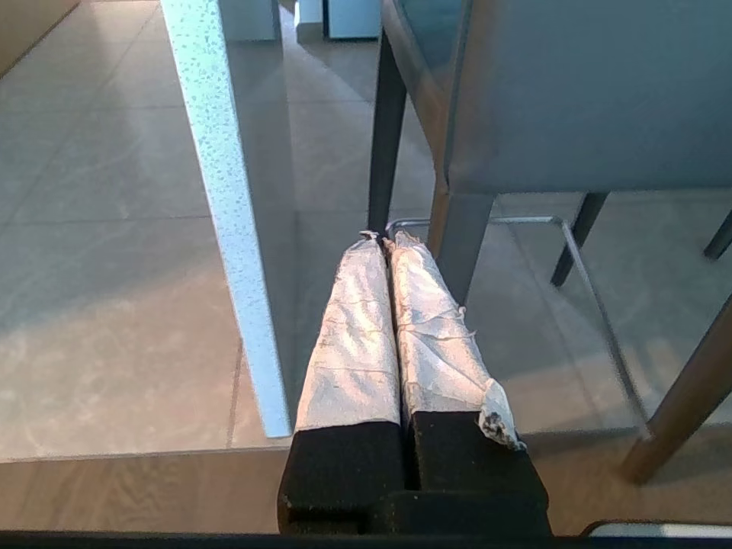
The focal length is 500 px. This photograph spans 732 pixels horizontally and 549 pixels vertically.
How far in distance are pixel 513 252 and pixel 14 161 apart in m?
1.336

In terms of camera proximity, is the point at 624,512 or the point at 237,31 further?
the point at 624,512

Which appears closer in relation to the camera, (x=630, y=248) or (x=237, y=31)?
(x=237, y=31)

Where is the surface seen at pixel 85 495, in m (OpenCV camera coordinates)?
(-0.408, 0.322, 0.692)

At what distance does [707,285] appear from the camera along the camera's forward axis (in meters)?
1.046

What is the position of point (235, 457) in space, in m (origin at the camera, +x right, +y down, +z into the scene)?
(-0.199, 0.281, 0.743)

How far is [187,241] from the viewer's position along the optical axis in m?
1.098

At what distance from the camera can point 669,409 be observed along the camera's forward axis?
24.60 inches

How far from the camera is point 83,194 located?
47.80 inches

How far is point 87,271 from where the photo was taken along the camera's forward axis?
3.339 ft

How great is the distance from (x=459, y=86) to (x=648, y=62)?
10.9 cm

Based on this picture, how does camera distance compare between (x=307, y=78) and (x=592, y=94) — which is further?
(x=307, y=78)

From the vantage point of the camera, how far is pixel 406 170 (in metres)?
1.324

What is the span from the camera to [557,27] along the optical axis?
0.283 meters

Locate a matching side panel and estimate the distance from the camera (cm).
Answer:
(225, 213), 46.1 cm

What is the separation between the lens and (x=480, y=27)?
28.7cm

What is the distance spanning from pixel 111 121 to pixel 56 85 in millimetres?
393

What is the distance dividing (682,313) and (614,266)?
0.154 m
